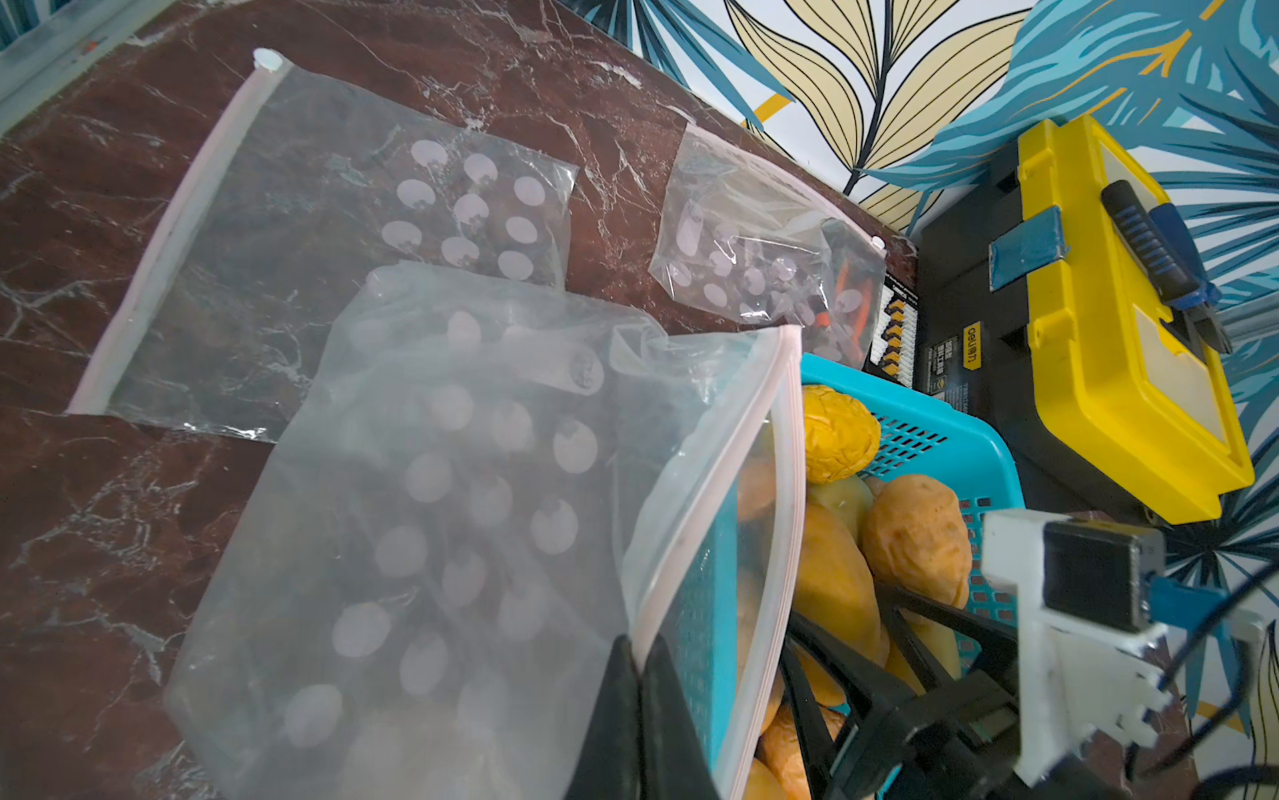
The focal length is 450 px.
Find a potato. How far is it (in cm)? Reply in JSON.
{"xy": [916, 548], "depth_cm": 27.8}
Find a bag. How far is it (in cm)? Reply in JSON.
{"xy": [330, 185], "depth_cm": 30.9}
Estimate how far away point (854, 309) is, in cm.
44.8
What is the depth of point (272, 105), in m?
0.307
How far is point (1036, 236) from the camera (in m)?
0.404
